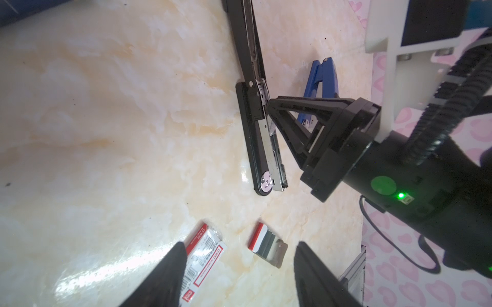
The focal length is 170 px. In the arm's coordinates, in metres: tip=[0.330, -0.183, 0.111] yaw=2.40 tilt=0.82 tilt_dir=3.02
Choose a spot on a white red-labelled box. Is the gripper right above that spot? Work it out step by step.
White red-labelled box: at (205, 247)
Spot straight below the gripper: (169, 205)
Offset right in the image ≈ 0.033 m
Offset up in the image ≈ -0.048 m
Image right, in the arm's axes = (cos(yaw), sin(yaw)) = (cos(2.40), sin(2.40)) = (-0.737, 0.675)
Image up, in the arm's axes = (-sin(yaw), cos(yaw)) = (-0.675, -0.737)
Move = offset right × image right + offset up × image up = 0.033 × (-0.737, 0.675) + (-0.048) × (-0.675, -0.737) = (0.008, 0.058) m
Goal = tip + move = (0.330, -0.183) + (0.008, 0.058) = (0.338, -0.125) m
Distance to move = √(0.008² + 0.058²) = 0.059 m
Lined up (within 0.02 m)? 0.059 ≥ 0.02, so no
